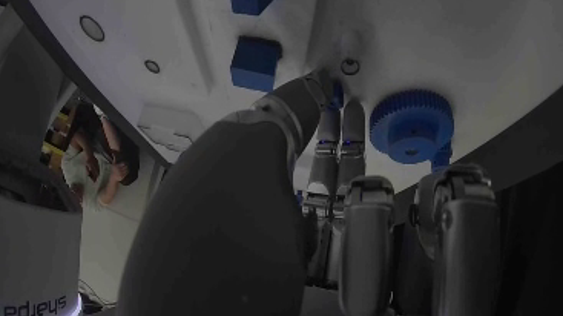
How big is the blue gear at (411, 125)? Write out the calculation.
Real size ~ 4.6 cm
Opposite edges: (411, 89), (411, 163)
Apparent size = 163 - 89 = 74 px
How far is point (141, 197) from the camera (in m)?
1.423
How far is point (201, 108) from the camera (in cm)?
18.1
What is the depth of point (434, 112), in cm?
10.5
